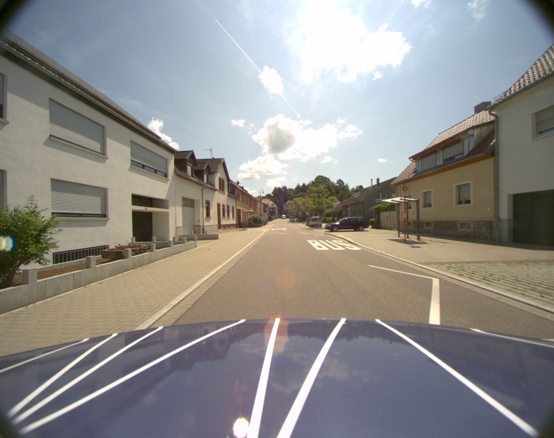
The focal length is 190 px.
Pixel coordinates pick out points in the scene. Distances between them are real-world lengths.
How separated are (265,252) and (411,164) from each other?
17662 millimetres

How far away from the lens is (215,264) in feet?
23.3

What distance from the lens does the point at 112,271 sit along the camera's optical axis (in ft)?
17.2

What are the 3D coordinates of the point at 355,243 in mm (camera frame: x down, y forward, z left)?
(1203, 10650, -4244)

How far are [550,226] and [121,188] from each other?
66.6 feet

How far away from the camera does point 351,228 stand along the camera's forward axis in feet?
65.6

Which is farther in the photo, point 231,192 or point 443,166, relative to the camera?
point 231,192

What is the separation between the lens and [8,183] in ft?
19.3

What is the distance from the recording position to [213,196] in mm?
21890

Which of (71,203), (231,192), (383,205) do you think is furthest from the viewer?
(231,192)

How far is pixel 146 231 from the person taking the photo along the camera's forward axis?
13.2 m

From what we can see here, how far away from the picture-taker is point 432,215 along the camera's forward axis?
15.2 m

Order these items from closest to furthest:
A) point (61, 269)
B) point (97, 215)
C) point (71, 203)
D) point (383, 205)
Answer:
point (61, 269), point (71, 203), point (97, 215), point (383, 205)

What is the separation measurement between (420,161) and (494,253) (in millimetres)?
12884

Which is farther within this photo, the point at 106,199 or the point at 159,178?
the point at 159,178

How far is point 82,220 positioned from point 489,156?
20.4 metres

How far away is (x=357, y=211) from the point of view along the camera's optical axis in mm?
38039

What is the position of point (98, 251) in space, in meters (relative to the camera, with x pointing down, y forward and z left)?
(1.35, 8.61, 7.94)

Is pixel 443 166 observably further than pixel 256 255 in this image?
Yes

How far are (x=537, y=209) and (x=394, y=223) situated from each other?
11.6 m

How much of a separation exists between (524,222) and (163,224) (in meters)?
20.8

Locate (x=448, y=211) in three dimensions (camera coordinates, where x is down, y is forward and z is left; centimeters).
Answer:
(-69, 1366, -1200)

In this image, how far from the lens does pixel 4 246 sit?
13.2 feet
